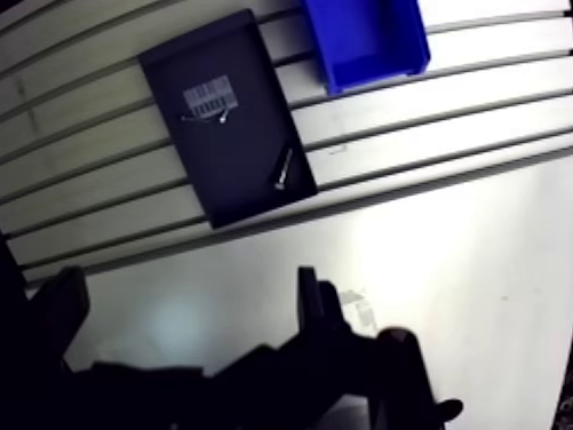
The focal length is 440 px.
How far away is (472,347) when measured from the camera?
58.9 centimetres

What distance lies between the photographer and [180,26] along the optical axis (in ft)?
1.400

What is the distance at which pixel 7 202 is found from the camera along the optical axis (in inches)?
19.56

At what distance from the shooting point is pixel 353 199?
51.1 cm

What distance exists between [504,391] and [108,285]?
25.49 inches

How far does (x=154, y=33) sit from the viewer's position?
1.405 feet

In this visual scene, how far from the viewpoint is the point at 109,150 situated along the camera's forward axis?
0.476 meters

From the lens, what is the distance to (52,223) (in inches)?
20.28

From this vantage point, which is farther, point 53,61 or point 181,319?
point 181,319

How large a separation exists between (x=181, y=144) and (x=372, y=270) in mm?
272

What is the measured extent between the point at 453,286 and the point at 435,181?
14.8cm

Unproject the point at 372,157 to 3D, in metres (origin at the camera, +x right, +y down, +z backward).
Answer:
(0.097, -0.066, -0.490)

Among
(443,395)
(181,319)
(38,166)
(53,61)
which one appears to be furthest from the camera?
(443,395)

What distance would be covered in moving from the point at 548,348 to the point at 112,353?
26.96 inches

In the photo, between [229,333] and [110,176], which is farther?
[229,333]

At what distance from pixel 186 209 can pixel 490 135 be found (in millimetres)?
374

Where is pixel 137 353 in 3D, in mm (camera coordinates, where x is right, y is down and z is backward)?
(-212, 199, -581)

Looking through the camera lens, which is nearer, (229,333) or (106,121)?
(106,121)

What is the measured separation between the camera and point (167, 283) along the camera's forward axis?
0.534 meters

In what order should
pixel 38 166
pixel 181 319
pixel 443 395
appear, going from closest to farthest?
1. pixel 38 166
2. pixel 181 319
3. pixel 443 395

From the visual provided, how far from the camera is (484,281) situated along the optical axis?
54.6 centimetres

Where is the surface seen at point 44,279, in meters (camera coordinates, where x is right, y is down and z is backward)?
(-0.339, 0.089, -0.542)

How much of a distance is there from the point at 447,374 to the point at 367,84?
0.443m
